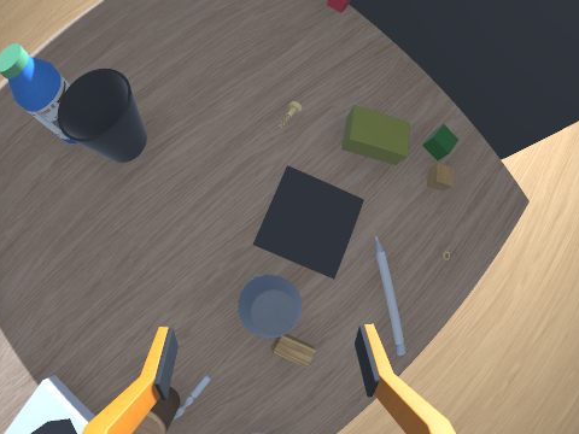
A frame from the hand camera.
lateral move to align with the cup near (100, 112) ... Left: 7.0 in.
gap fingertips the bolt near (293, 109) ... 10.9 in.
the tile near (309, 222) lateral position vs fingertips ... Right: 1.9 in.
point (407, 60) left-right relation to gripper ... Right.
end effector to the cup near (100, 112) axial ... 9.2 in.
